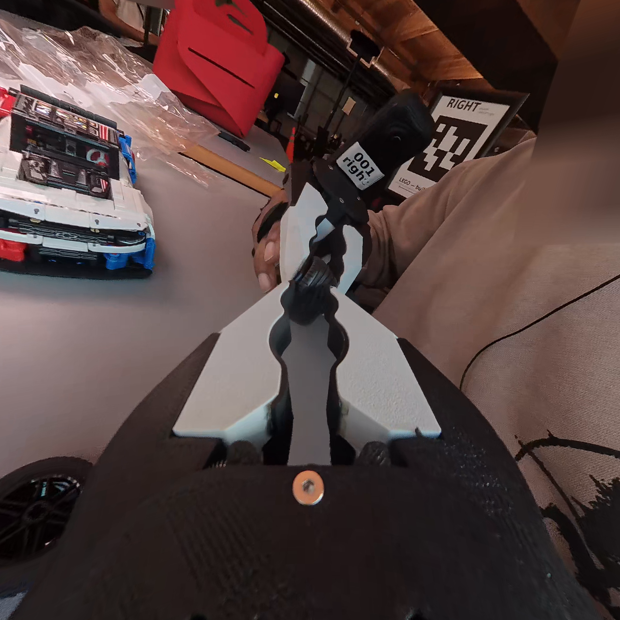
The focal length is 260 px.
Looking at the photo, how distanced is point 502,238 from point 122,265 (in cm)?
34.8

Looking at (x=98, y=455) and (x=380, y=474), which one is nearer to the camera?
(x=380, y=474)

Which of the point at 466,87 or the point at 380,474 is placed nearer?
the point at 380,474

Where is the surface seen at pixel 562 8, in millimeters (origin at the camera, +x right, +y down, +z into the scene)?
(2799, -3340, 2885)

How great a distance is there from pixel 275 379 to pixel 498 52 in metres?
5.094

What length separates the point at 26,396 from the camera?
5.44 inches

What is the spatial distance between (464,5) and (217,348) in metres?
4.822

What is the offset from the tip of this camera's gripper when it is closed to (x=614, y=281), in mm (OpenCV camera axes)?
(199, -4, 17)

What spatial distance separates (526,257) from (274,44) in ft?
22.560

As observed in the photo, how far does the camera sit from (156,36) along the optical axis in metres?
1.940

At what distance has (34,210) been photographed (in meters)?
0.180

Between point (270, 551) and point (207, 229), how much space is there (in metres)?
0.388

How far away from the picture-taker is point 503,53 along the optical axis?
10.629 feet

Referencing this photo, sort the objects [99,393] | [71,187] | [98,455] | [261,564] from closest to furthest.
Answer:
[261,564] → [98,455] → [99,393] → [71,187]

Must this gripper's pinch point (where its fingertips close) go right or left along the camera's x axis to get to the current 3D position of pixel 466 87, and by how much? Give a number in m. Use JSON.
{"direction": "right", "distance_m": 0.405}

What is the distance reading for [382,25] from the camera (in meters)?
4.811

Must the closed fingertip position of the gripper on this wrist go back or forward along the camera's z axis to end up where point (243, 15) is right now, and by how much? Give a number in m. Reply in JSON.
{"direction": "forward", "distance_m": 0.557}

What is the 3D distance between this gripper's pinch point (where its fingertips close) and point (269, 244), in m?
0.062

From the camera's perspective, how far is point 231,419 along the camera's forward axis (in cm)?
6.7

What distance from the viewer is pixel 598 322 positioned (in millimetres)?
169

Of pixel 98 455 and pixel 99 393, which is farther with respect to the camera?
pixel 99 393

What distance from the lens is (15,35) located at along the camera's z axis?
1.234ft

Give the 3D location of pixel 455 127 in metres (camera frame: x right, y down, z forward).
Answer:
(0.385, -0.484, 0.689)

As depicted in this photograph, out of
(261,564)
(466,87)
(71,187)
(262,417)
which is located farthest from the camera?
(466,87)

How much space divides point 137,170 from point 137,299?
29.0 cm

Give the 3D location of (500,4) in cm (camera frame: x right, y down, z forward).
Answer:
(213.9, -342.5, 291.8)

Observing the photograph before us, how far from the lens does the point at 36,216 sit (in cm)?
18.0
